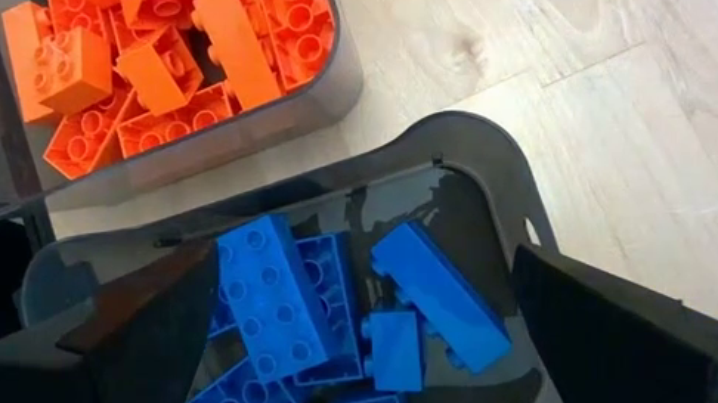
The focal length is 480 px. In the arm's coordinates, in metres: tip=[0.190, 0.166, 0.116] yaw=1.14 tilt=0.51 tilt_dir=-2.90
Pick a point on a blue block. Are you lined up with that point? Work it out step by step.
Blue block: pixel (408, 260)
Going straight down, the gripper lands at: (437, 223)
Offset right in the picture ≈ -0.008 m
Offset up in the picture ≈ -0.014 m
Picture right, in the arm's axes = (cos(yaw), sin(yaw)) = (cos(1.14), sin(1.14)) = (0.418, 0.909)
Picture up, in the arm's axes = (-sin(yaw), cos(yaw)) = (-0.909, 0.418)
Move = offset right × picture right + offset up × picture up = -0.008 × (0.418, 0.909) + (-0.014) × (-0.909, 0.418) = (0.009, -0.013) m
Target = tip + move = (0.190, 0.166) + (0.009, -0.013) = (0.199, 0.153) m
Distance to move = √(0.009² + (-0.013)²) = 0.016 m
Lined up (within 0.02 m)? 0.016 < 0.02, so yes
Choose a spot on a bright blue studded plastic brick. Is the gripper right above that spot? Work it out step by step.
Bright blue studded plastic brick: pixel (395, 366)
Going straight down, the gripper lands at: (437, 223)
Offset right in the picture ≈ -0.014 m
Offset up in the picture ≈ -0.058 m
Picture right, in the arm's axes = (cos(yaw), sin(yaw)) = (cos(1.14), sin(1.14)) = (0.418, 0.909)
Picture up, in the arm's axes = (-sin(yaw), cos(yaw)) = (-0.909, 0.418)
Move = offset right × picture right + offset up × picture up = -0.014 × (0.418, 0.909) + (-0.058) × (-0.909, 0.418) = (0.047, -0.037) m
Target = tip + move = (0.190, 0.166) + (0.047, -0.037) = (0.237, 0.129) m
Distance to move = √(0.047² + (-0.037)²) = 0.060 m
Lined up (within 0.02 m)? 0.060 ≥ 0.02, so no
